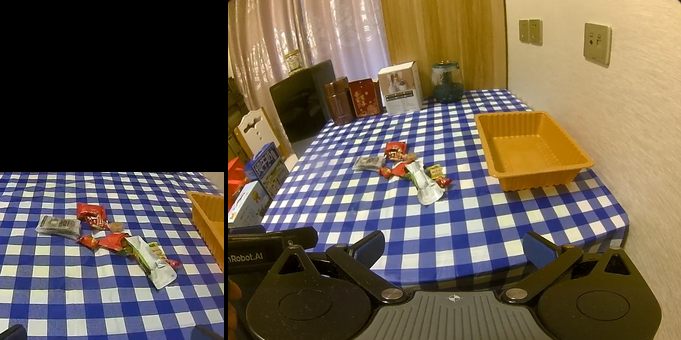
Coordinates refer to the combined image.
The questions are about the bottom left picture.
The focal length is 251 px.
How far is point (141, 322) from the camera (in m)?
0.361
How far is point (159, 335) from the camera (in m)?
0.345
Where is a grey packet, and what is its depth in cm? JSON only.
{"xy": [59, 226], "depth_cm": 48.3}
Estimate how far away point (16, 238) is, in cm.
46.9
